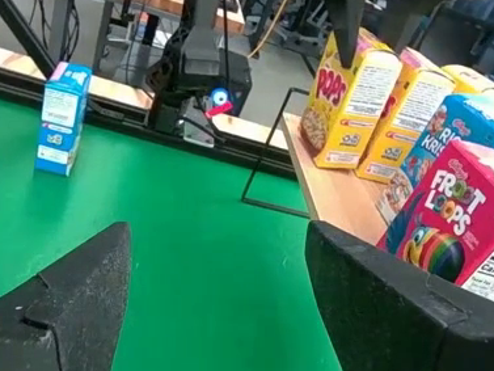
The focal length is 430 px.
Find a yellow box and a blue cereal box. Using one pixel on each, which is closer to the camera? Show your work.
Yellow box: pixel (425, 83), depth ≈ 39.1 cm
Blue cereal box: pixel (67, 87), depth ≈ 48.0 cm
Depths: 39.1 < 48.0
Closer to the camera: yellow box
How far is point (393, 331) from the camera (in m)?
0.07
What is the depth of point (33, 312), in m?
0.06
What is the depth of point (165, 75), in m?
0.63
